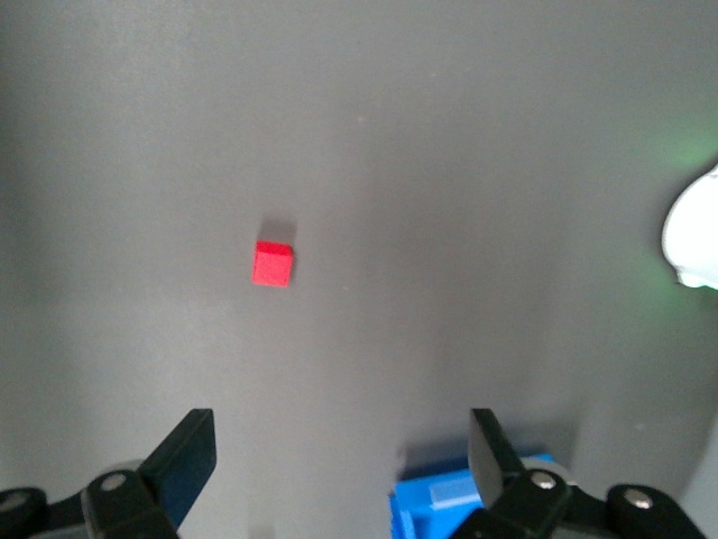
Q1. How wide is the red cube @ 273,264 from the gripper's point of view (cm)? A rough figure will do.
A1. Roughly 4 centimetres.

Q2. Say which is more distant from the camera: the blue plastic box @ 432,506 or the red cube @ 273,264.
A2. The blue plastic box.

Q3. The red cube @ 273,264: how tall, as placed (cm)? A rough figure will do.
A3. Roughly 3 centimetres.

